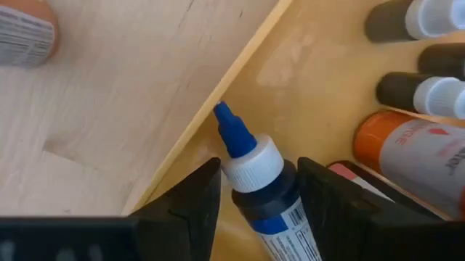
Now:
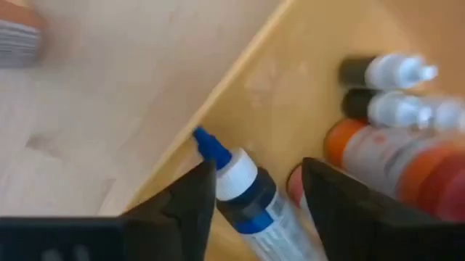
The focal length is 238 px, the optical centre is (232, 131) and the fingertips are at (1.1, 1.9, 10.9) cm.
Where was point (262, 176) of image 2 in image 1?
[287, 170]
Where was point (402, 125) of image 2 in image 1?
[462, 117]
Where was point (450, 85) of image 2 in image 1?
out of view
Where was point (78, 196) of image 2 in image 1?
[98, 201]
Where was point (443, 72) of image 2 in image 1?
out of view
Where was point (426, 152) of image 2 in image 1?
out of view
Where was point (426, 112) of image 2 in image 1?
out of view
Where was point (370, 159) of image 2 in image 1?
[423, 159]
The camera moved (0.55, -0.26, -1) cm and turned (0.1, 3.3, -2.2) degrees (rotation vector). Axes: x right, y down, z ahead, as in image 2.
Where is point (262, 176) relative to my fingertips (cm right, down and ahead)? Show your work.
Same point in image 1: (287, 170)
Lens distortion: small
Without the rotation = (287, 170) rotated by (-0.1, -3.3, 2.2) degrees = (271, 172)
Disparity in x = 271 - 262 = 9 px, too small to triangulate
Estimated depth ≈ 11.9 cm
Right of the camera = (x - centre x) · depth / focal length = (262 - 232) · 11.9 / 238 = 1.5 cm
Down from the camera = (y - centre y) · depth / focal length = (176 - 131) · 11.9 / 238 = 2.2 cm
From the fingertips = (right, down, depth) - fingertips = (1.5, 2.2, 11.9) - (1.1, 1.9, 10.9) = (0.4, 0.3, 1.0) cm
Between the fingers? maybe
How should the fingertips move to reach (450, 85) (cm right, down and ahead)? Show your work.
Same point in image 1: out of view, so can't triangulate
Estimated depth ≈ 15.0 cm
Right of the camera ≈ 13.9 cm
Down from the camera ≈ -2.9 cm
From the fingertips = (right, down, depth) - fingertips = (13.9, -2.9, 15.0) - (1.1, 1.9, 10.9) = (12.8, -4.8, 4.1) cm
Between the fingers? no
